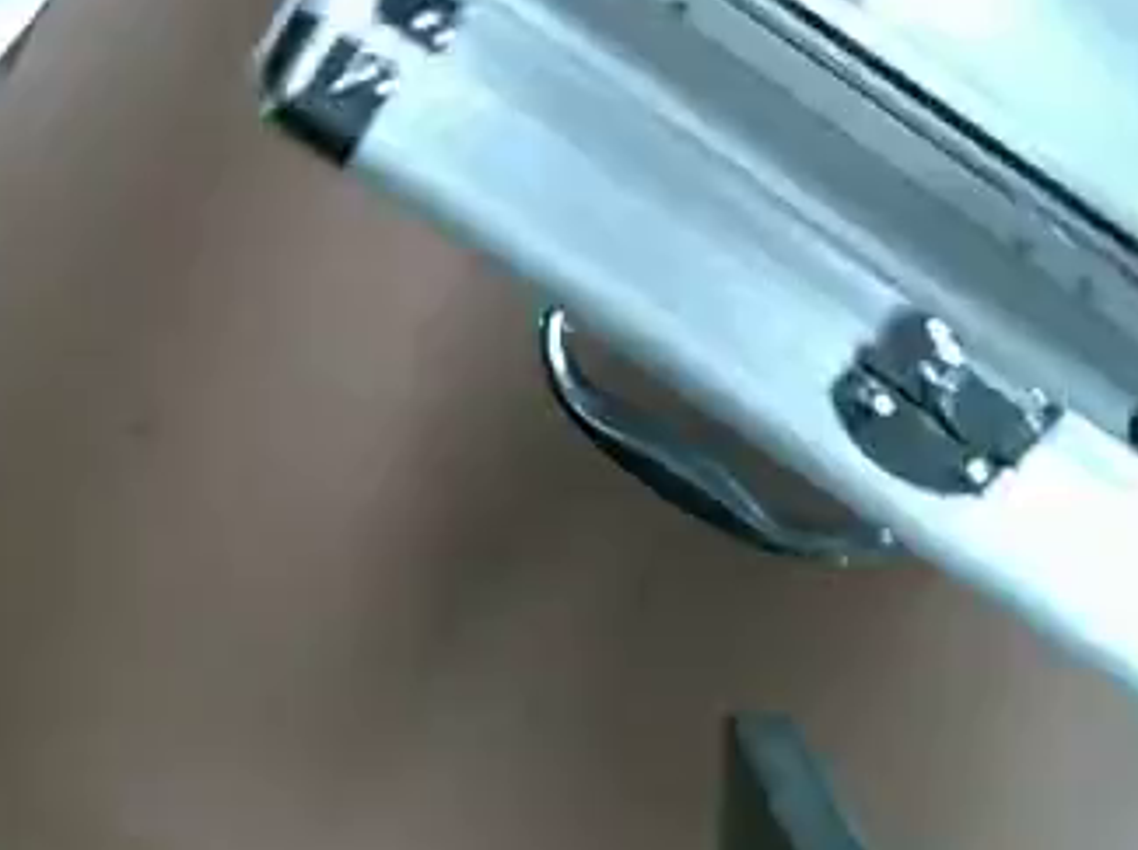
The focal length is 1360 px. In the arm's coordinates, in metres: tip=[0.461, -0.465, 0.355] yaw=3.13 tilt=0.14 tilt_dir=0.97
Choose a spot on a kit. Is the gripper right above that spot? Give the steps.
Kit: pixel (856, 313)
Where the gripper would land: (475, 200)
Error right in the picture ≈ 0.074 m
Error up in the picture ≈ 0.031 m (measured in the arm's xy plane; from this camera angle, the point appears below the landing spot)
Picture right, in the arm's axes = (cos(yaw), sin(yaw)) = (cos(3.13), sin(3.13)) = (-1.000, 0.012)
Picture up, in the arm's axes = (-sin(yaw), cos(yaw)) = (-0.012, -1.000)
Move = error right × picture right + error up × picture up = 0.074 × (-1.000, 0.012) + 0.031 × (-0.012, -1.000) = (-0.074, -0.030) m
Target = tip + move = (0.461, -0.465) + (-0.074, -0.030) = (0.387, -0.495) m
Length of the move = √((-0.074)² + (-0.030)²) = 0.080 m
Lined up (within 0.02 m)? 0.080 ≥ 0.02, so no
